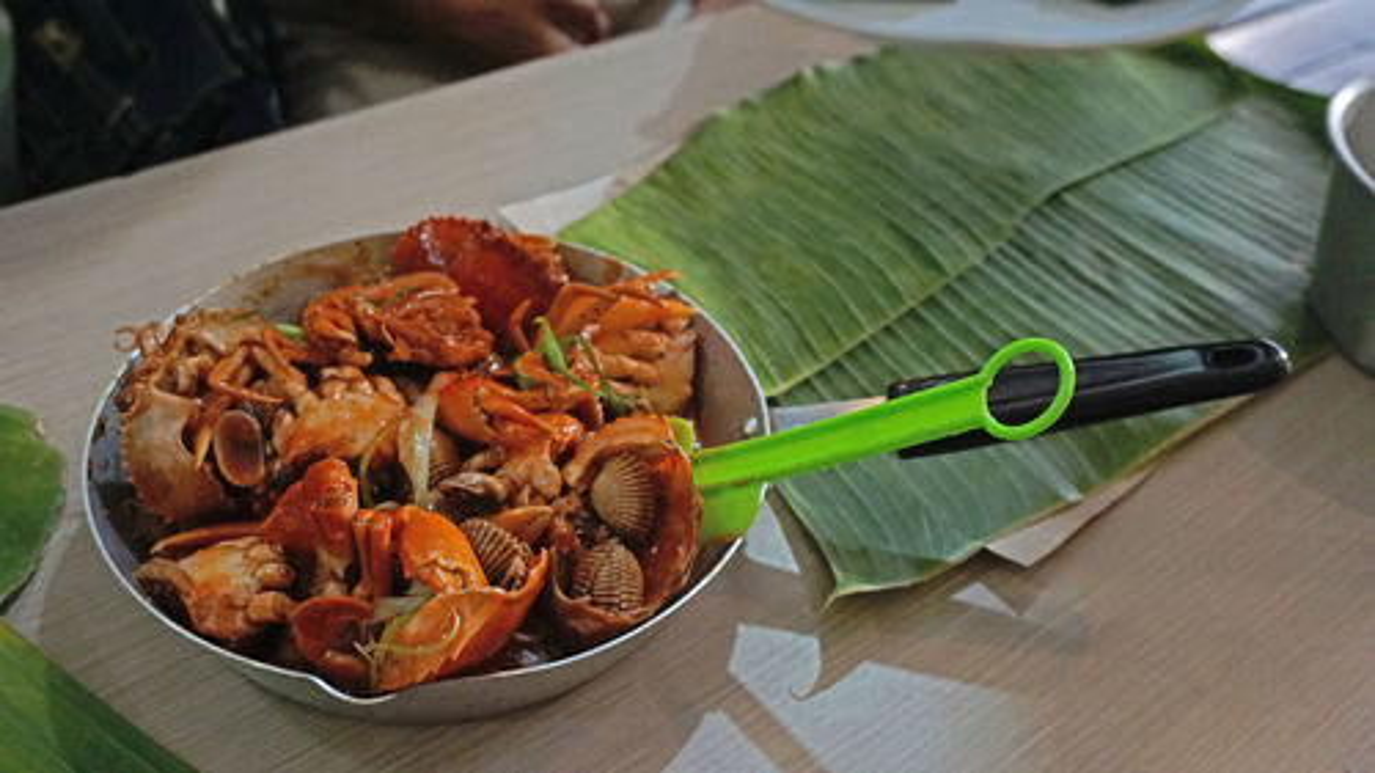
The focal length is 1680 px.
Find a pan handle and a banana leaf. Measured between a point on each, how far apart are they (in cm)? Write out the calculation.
Pan handle: pixel (1115, 386), depth: about 62.0 cm
Banana leaf: pixel (980, 254), depth: about 83.2 cm
Offset across the image: about 6.6 cm
Depth offset = 83.2 - 62.0 = 21.2 cm
Distance = sqrt(offset across the image^2 + depth offset^2) = sqrt(6.6^2 + 21.2^2) = 22.2 cm
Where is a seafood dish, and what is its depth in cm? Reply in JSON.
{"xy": [419, 466], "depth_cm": 59.7}
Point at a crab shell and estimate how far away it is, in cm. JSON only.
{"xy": [661, 540], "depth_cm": 59.4}
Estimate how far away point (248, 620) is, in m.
0.555
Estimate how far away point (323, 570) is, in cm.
56.8
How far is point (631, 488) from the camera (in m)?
0.597
